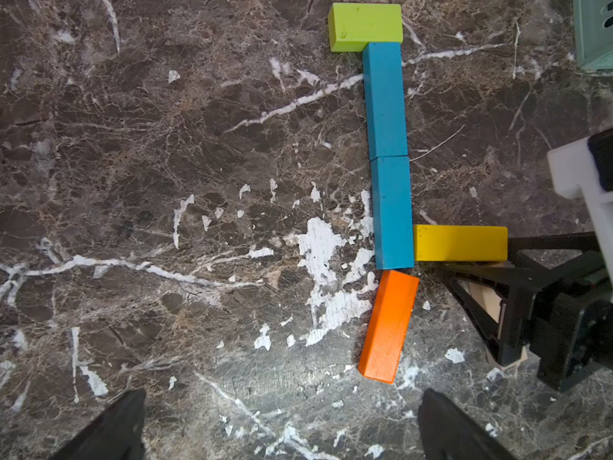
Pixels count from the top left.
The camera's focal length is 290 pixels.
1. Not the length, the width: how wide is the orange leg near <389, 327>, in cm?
~3.4 cm
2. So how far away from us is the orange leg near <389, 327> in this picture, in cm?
~25.0 cm
